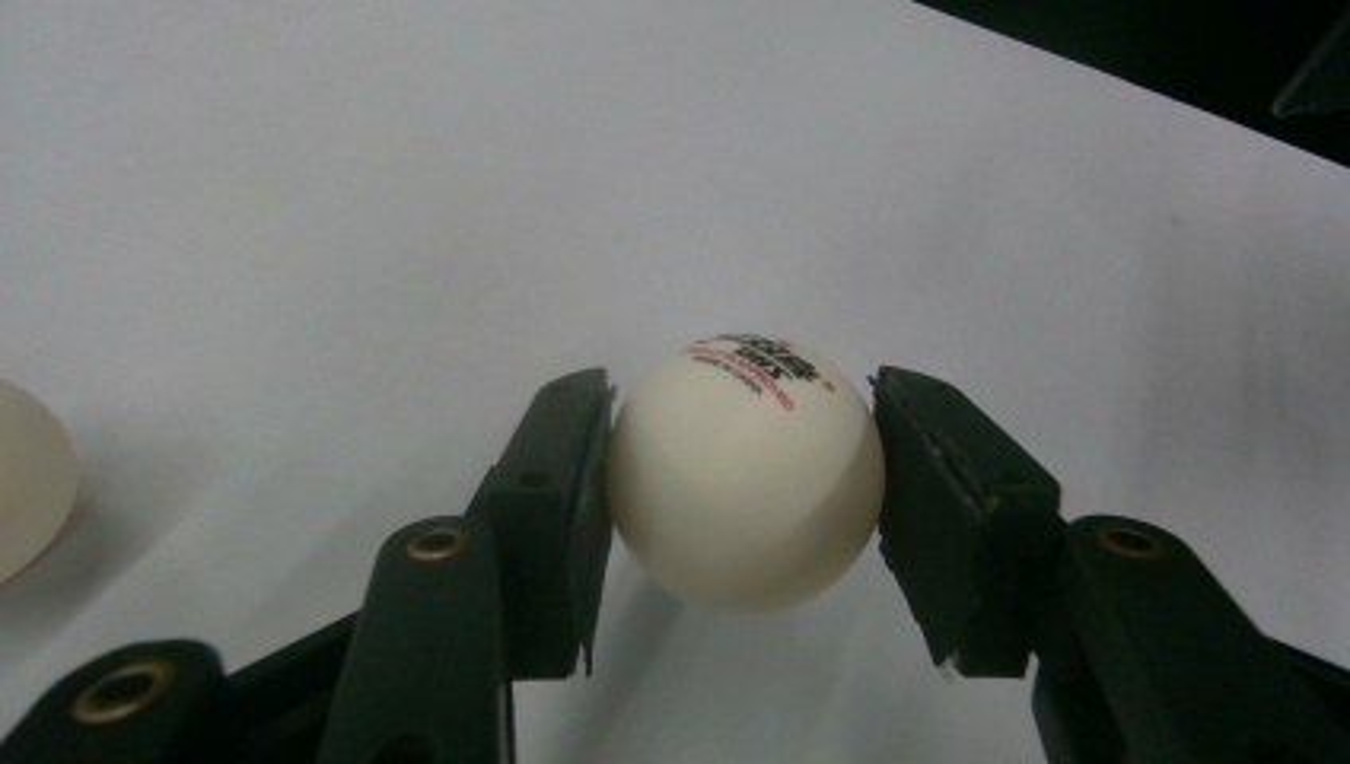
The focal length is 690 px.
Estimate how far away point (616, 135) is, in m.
0.219
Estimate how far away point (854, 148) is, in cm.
23.2
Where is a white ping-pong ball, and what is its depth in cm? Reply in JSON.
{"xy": [746, 485], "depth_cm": 7.2}
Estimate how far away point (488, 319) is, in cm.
16.9
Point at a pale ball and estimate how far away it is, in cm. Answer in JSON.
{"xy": [27, 479], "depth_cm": 10.8}
